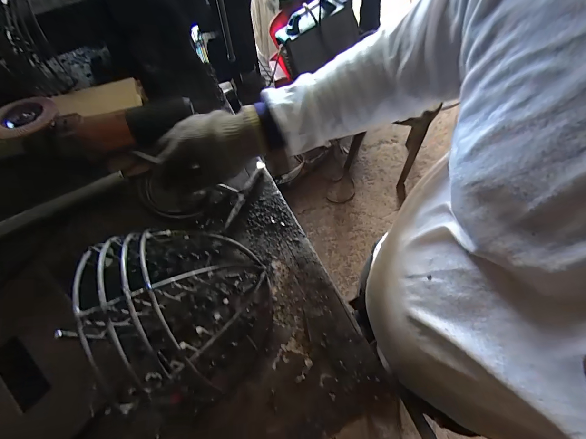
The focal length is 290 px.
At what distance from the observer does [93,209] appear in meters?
0.438

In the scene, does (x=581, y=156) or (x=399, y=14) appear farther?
(x=399, y=14)

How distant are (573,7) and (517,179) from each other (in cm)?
8.7

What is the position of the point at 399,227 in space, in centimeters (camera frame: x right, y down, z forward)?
(12.5, 1.0, 33.6)

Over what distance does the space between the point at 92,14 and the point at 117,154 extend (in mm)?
243

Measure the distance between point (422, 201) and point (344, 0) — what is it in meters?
1.437

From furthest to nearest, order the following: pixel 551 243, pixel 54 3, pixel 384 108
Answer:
pixel 54 3
pixel 384 108
pixel 551 243

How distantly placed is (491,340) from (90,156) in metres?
0.585

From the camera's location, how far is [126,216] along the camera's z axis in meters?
0.444

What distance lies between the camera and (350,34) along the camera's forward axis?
58.80 inches

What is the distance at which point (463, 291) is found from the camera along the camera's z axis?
23.8 cm

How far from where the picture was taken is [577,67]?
143 mm

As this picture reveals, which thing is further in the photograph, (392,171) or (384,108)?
(392,171)

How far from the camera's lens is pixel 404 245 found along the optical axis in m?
0.296

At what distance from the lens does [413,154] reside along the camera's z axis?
1.356 metres

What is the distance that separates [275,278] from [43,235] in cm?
34.7

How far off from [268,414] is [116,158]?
45.8 centimetres

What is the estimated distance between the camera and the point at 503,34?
0.576 feet

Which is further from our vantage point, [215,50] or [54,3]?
[215,50]

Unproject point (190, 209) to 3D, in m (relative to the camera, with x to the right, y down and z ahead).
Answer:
(-0.162, -0.016, 0.455)

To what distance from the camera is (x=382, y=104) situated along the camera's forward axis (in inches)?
13.81

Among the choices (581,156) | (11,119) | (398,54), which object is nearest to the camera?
(581,156)

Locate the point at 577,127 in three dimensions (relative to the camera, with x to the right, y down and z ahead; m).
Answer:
(0.145, -0.047, 0.146)
